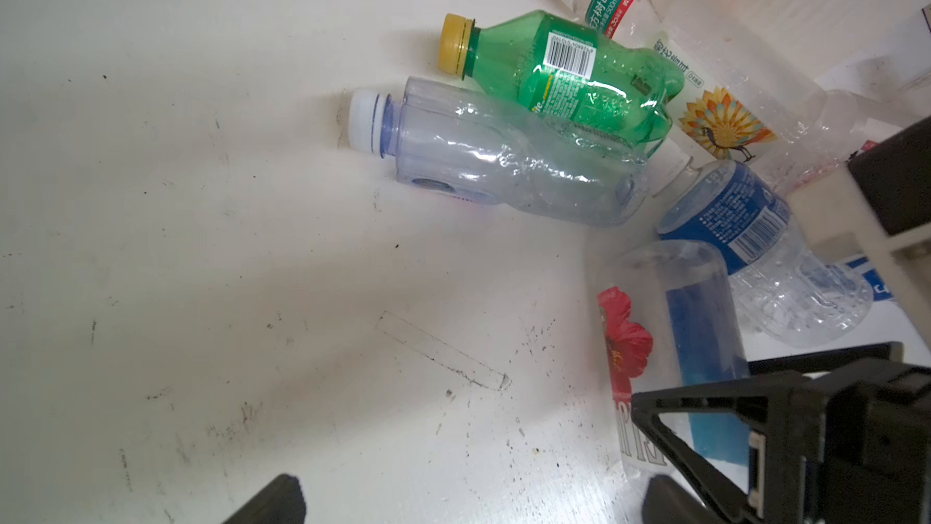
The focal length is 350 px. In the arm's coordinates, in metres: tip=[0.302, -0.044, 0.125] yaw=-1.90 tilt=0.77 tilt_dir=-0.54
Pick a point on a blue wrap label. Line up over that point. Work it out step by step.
Blue wrap label: at (742, 223)
Going straight down, the gripper lands at: (431, 450)
Gap right in the image ≈ 0.179 m
Gap up in the image ≈ 0.120 m
Image right, in the arm's axes = (cos(yaw), sin(yaw)) = (cos(-1.90), sin(-1.90)) = (-0.323, -0.946)
Image up, in the arm's axes = (-sin(yaw), cos(yaw)) = (0.946, -0.323)
Move = gap right * image right + gap up * image up = 0.179 * (-0.323, -0.946) + 0.120 * (0.946, -0.323) = (0.056, -0.208) m
Target = tip + move = (0.302, -0.044) + (0.056, -0.208) = (0.358, -0.252) m
Distance to move = sqrt(0.056^2 + (-0.208)^2) = 0.215 m
Lined up before the move (within 0.02 m)? 0.215 >= 0.02, so no
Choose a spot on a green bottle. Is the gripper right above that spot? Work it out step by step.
Green bottle: at (544, 62)
Going straight down, the gripper lands at: (431, 450)
Gap right in the image ≈ 0.054 m
Gap up in the image ≈ 0.206 m
Image right, in the arm's axes = (cos(yaw), sin(yaw)) = (cos(-1.90), sin(-1.90)) = (-0.323, -0.946)
Image up, in the arm's axes = (-sin(yaw), cos(yaw)) = (0.946, -0.323)
Move = gap right * image right + gap up * image up = 0.054 * (-0.323, -0.946) + 0.206 * (0.946, -0.323) = (0.177, -0.118) m
Target = tip + move = (0.302, -0.044) + (0.177, -0.118) = (0.479, -0.162) m
Distance to move = sqrt(0.177^2 + (-0.118)^2) = 0.213 m
Lined up (within 0.02 m)? 0.213 >= 0.02, so no
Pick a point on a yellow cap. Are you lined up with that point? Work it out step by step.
Yellow cap: at (456, 29)
Going straight down, the gripper lands at: (431, 450)
Gap right in the image ≈ 0.003 m
Gap up in the image ≈ 0.229 m
Image right, in the arm's axes = (cos(yaw), sin(yaw)) = (cos(-1.90), sin(-1.90)) = (-0.323, -0.946)
Image up, in the arm's axes = (-sin(yaw), cos(yaw)) = (0.946, -0.323)
Move = gap right * image right + gap up * image up = 0.003 * (-0.323, -0.946) + 0.229 * (0.946, -0.323) = (0.216, -0.077) m
Target = tip + move = (0.302, -0.044) + (0.216, -0.077) = (0.518, -0.121) m
Distance to move = sqrt(0.216^2 + (-0.077)^2) = 0.229 m
Lined up (within 0.02 m)? 0.229 >= 0.02, so no
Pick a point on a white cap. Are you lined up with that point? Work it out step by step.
White cap: at (366, 101)
Going straight down, the gripper lands at: (431, 450)
Gap right in the image ≈ -0.046 m
Gap up in the image ≈ 0.174 m
Image right, in the arm's axes = (cos(yaw), sin(yaw)) = (cos(-1.90), sin(-1.90)) = (-0.323, -0.946)
Image up, in the arm's axes = (-sin(yaw), cos(yaw)) = (0.946, -0.323)
Move = gap right * image right + gap up * image up = -0.046 * (-0.323, -0.946) + 0.174 * (0.946, -0.323) = (0.179, -0.013) m
Target = tip + move = (0.302, -0.044) + (0.179, -0.013) = (0.481, -0.057) m
Distance to move = sqrt(0.179^2 + (-0.013)^2) = 0.179 m
Lined up (within 0.02 m)? 0.179 >= 0.02, so no
